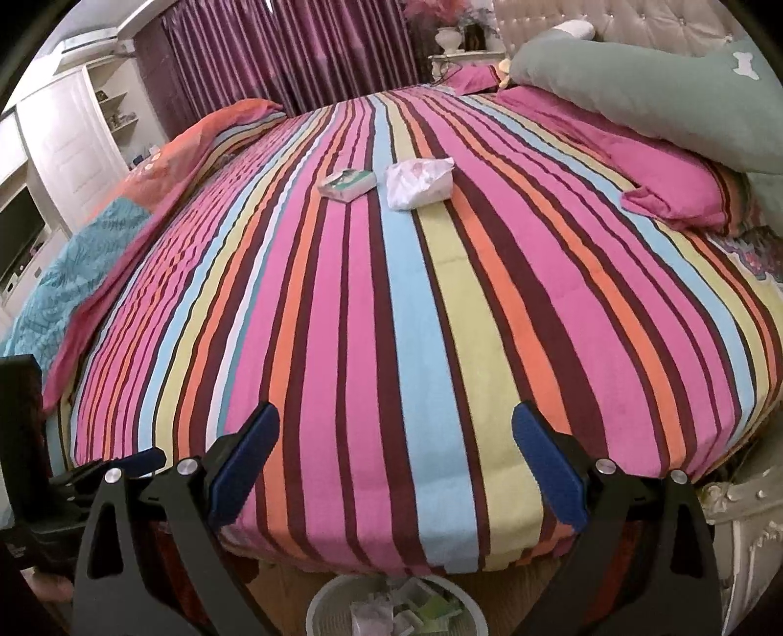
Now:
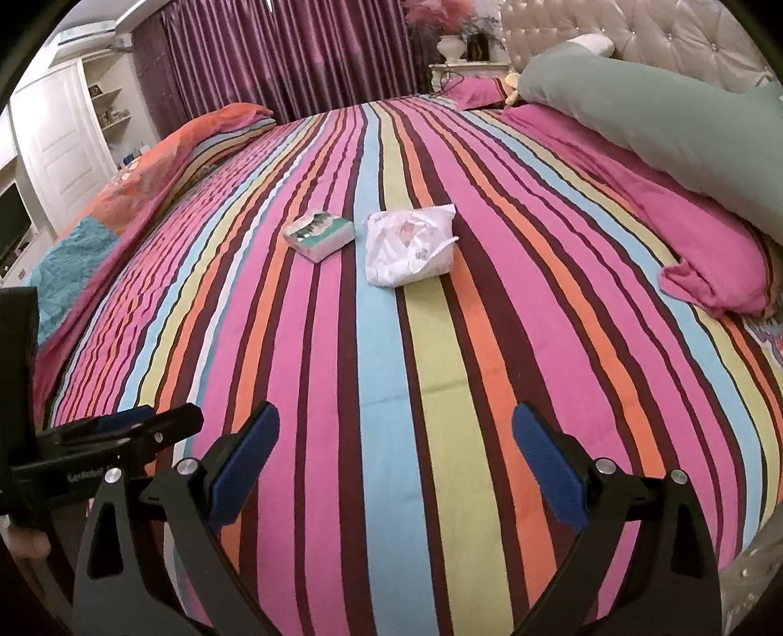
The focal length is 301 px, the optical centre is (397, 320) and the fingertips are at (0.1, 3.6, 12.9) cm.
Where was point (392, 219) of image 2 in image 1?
[406, 163]
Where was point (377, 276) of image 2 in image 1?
[396, 202]
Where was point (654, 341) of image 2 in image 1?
[614, 236]
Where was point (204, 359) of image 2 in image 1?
[255, 275]
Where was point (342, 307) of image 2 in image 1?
[371, 226]
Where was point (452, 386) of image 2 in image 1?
[456, 260]
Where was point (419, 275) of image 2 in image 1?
[428, 195]
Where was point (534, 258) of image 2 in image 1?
[515, 188]
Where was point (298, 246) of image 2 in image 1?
[332, 193]
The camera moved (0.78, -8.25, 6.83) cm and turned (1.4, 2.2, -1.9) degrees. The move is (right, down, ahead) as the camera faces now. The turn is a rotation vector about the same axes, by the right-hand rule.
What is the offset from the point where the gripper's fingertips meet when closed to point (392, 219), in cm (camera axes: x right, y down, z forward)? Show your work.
Same point in image 1: (406, 163)
Lens distortion: too large to triangulate
Estimated depth ≈ 23.7 cm
Right of the camera ≈ -0.4 cm
Down from the camera ≈ -8.3 cm
Offset = (right, down, depth) - fingertips = (-0.4, -8.3, 23.7) - (0.1, 3.6, 12.9) = (-0.5, -11.9, 10.8) cm
Would the fingertips close on that exact spot? no
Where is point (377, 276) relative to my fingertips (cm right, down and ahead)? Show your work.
Same point in image 1: (396, 202)
Lens distortion: too large to triangulate
Estimated depth ≈ 23.7 cm
Right of the camera = (x - centre x) × depth / focal length = (377 - 397) × 23.7 / 301 = -1.6 cm
Down from the camera = (y - centre y) × depth / focal length = (276 - 320) × 23.7 / 301 = -3.5 cm
Offset = (right, down, depth) - fingertips = (-1.6, -3.5, 23.7) - (0.1, 3.6, 12.9) = (-1.7, -7.1, 10.8) cm
Would the fingertips close on that exact spot? no
